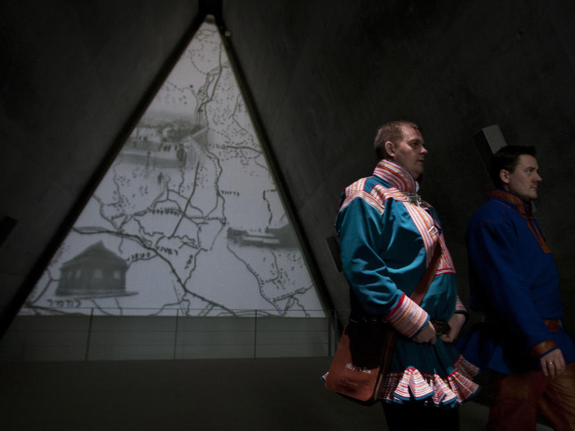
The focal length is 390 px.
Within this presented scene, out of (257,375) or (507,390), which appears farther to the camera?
(257,375)

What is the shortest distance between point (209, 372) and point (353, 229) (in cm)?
294

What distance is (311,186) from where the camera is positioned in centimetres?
418

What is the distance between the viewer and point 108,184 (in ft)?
14.9

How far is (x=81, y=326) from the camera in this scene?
4125 millimetres

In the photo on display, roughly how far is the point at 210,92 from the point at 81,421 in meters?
4.18

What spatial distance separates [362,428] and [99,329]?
130 inches

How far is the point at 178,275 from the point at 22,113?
2.33 metres

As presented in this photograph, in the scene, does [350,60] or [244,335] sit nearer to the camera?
[350,60]

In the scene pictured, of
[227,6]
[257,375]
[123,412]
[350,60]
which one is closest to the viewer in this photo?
[123,412]

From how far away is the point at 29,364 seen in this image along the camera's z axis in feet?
12.5

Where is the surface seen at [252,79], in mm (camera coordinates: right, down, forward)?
(-430, -1698, 4901)

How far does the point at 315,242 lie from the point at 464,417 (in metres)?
2.78

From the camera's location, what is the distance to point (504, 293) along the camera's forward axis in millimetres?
1061

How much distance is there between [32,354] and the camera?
13.3 ft

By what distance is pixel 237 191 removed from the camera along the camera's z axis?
4921 millimetres

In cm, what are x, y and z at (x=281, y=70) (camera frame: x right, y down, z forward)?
(-5, -139, 374)

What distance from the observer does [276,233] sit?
4.88m

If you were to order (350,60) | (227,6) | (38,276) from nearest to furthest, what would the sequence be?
1. (350,60)
2. (38,276)
3. (227,6)

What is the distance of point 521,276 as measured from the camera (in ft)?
3.62

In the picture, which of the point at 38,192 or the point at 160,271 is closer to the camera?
the point at 38,192

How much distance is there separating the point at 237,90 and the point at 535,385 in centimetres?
490

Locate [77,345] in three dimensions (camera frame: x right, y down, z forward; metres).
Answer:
(-2.19, 1.36, 4.14)
